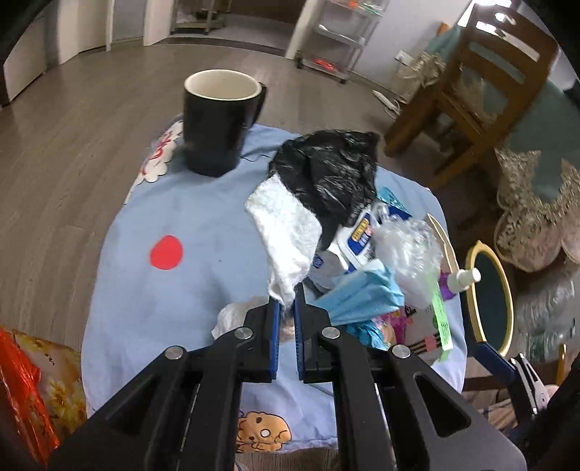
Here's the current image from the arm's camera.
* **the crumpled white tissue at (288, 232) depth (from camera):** 103 mm
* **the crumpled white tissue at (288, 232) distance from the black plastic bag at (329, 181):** 162 mm
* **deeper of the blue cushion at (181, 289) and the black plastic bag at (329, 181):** the black plastic bag
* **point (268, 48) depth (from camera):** 1252 mm
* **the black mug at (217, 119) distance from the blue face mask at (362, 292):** 208 mm
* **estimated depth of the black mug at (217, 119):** 187 mm
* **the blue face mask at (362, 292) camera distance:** 178 mm
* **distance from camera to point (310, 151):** 237 mm
